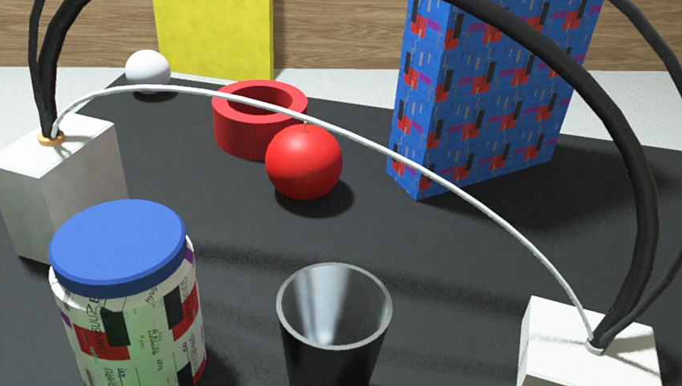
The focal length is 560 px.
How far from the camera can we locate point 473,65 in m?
0.527

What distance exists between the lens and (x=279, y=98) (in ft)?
2.272

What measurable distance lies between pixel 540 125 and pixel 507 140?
0.047m

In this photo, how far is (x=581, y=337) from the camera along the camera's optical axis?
41.6cm

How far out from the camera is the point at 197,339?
382 millimetres

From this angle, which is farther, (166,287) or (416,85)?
(416,85)

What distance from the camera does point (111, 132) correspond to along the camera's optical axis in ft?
1.632

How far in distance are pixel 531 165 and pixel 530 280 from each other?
0.648 feet

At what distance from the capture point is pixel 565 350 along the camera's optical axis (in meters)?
0.405

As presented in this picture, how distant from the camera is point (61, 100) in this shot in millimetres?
2484

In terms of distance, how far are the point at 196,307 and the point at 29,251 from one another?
0.209 m

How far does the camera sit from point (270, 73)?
2.695 metres

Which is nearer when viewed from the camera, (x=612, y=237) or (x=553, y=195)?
(x=612, y=237)

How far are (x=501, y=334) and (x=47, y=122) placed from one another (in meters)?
0.401

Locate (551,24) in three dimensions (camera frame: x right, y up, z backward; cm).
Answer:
(20.4, 16.4, -54.9)

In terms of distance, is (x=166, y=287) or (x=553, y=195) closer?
(x=166, y=287)

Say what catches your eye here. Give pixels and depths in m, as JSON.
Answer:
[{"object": "jar", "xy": [129, 295], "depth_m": 0.317}, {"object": "ball", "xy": [148, 70], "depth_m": 0.716}]

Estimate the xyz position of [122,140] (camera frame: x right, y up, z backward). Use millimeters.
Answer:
(-255, 62, -659)
